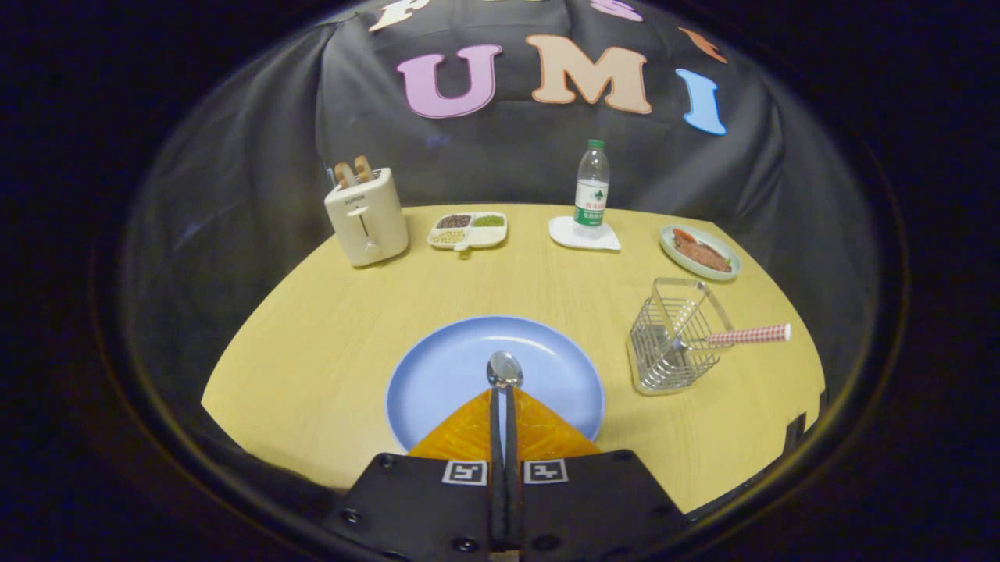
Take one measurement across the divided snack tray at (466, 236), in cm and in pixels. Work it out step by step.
Real size ≈ 16.0 cm
Edges: (429, 232), (507, 230)
Size in pixels = √((507 − 429)² + (232 − 230)²) = 78 px
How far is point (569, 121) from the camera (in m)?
0.52
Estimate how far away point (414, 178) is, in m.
0.68
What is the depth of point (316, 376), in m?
0.24
